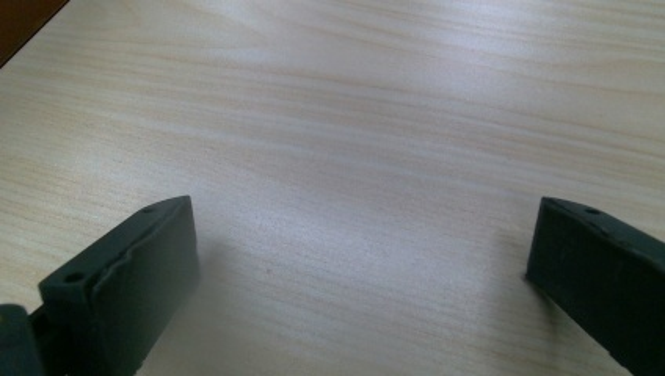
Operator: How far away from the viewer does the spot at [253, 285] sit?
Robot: 96 mm
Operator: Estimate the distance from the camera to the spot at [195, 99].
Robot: 126 mm
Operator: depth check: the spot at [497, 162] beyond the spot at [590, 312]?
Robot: Yes
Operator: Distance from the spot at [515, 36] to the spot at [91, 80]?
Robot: 169 mm
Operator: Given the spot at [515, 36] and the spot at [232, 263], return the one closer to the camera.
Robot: The spot at [232, 263]
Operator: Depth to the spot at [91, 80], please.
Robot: 130 mm
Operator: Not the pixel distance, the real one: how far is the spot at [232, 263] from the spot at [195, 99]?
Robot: 65 mm
